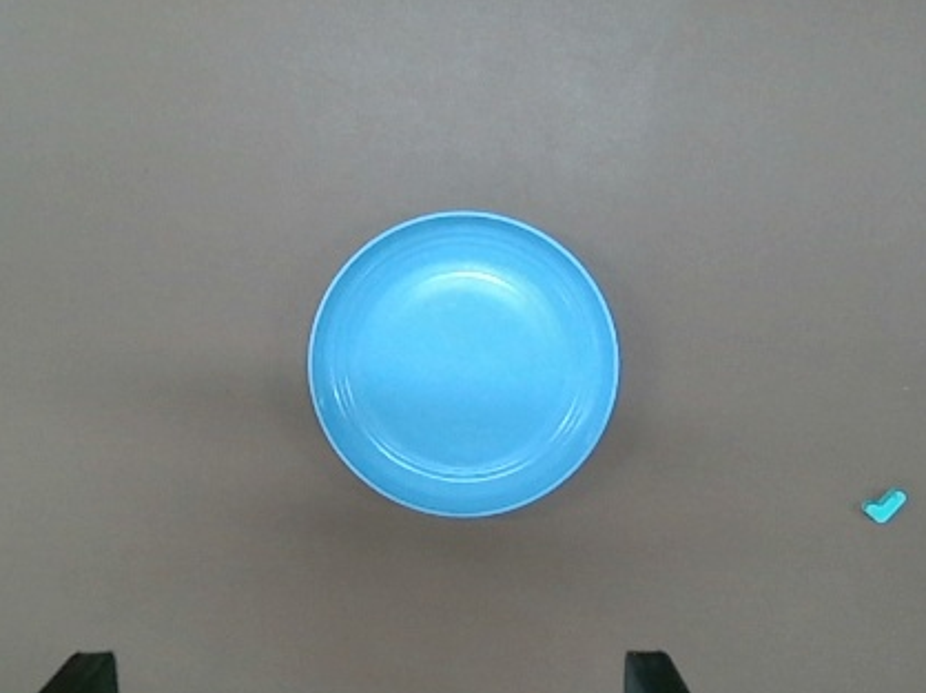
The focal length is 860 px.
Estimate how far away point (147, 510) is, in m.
0.598
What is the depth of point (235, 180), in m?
0.559
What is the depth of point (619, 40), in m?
0.533
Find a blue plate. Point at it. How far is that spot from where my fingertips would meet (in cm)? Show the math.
Where the fingertips would meet: pixel (373, 670), depth ≈ 16.4 cm
Blue plate: pixel (464, 366), depth ≈ 56.4 cm
Forward = object depth - fingertip depth = 56.4 - 16.4 = 40.0 cm
Right of the fingertips ≈ 3.4 cm
Down from the fingertips ≈ -4.9 cm
Distance = √(forward² + right² + down²) = √(40.0² + 3.4² + (-4.9)²) = 40.4 cm
